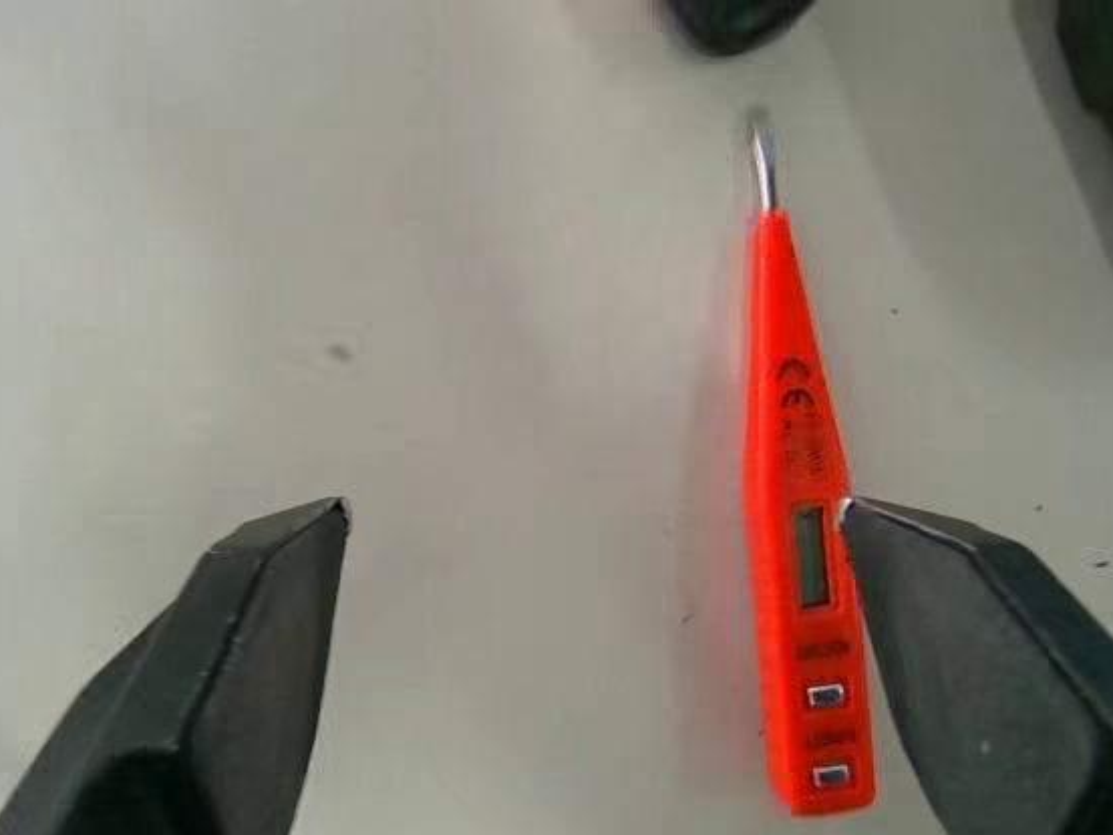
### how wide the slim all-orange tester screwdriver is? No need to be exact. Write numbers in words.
Sixteen millimetres

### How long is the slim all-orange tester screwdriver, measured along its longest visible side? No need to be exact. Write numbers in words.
One hundred twelve millimetres

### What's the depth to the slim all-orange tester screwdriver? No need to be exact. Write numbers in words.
One hundred twenty-six millimetres

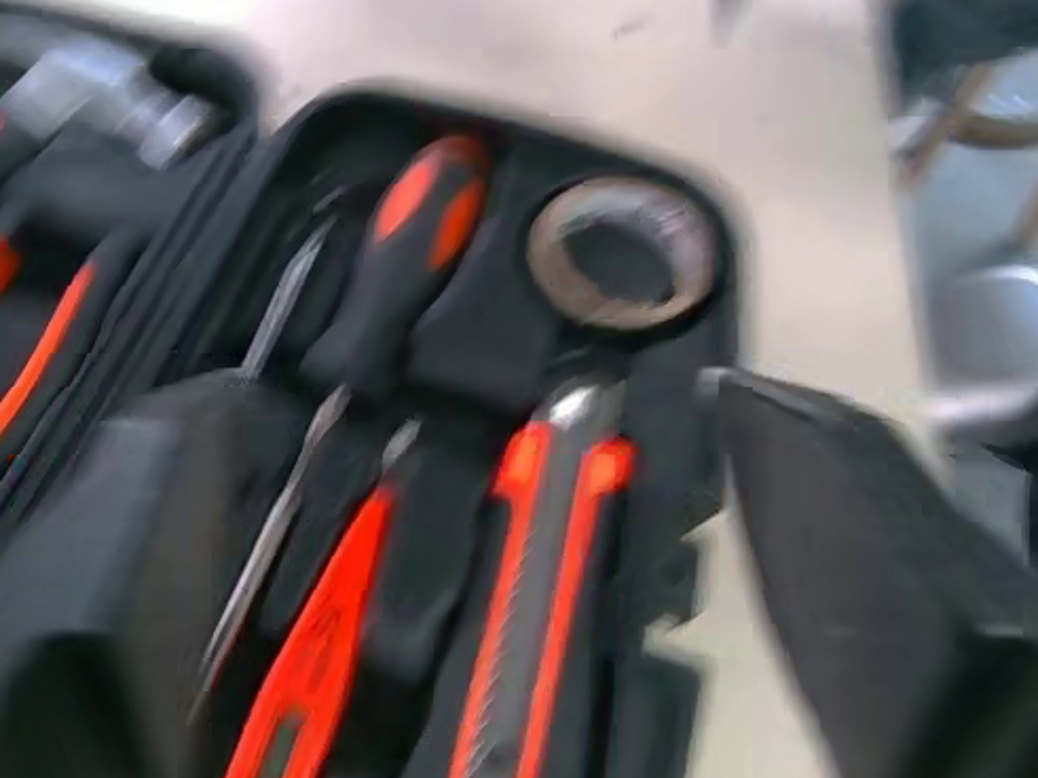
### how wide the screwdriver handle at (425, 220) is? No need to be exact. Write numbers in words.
Twenty-one millimetres

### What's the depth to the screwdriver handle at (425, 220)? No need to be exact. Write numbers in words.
Two hundred sixteen millimetres

